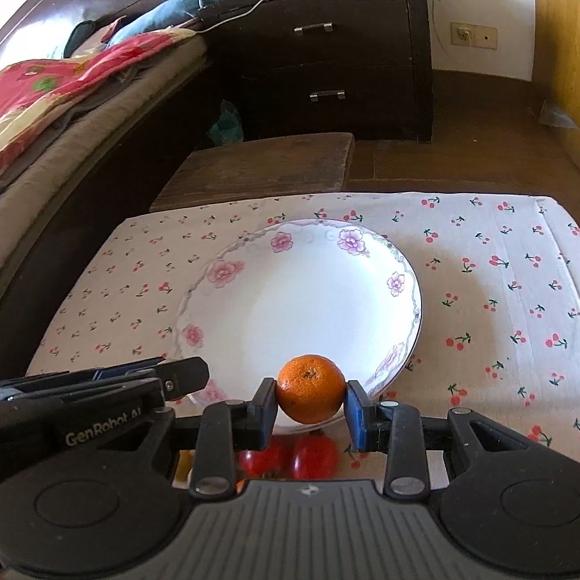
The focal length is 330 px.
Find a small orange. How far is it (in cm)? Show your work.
Position in the image: (309, 383)
Opposite edges: (311, 354), (311, 424)
Size in pixels = 424 - 354 = 70 px
Actual size ≈ 2.9 cm
Distance = focal length · actual size / size in pixels = 330 · 2.9 / 70 = 13.7 cm
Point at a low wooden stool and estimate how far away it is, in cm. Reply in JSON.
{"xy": [295, 163], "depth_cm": 40.2}
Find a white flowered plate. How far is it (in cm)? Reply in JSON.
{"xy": [329, 288], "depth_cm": 26.6}
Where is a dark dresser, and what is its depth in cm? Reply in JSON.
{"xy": [304, 65], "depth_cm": 67.4}
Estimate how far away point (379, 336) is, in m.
0.229
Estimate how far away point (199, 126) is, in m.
0.672
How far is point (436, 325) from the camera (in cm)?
23.4
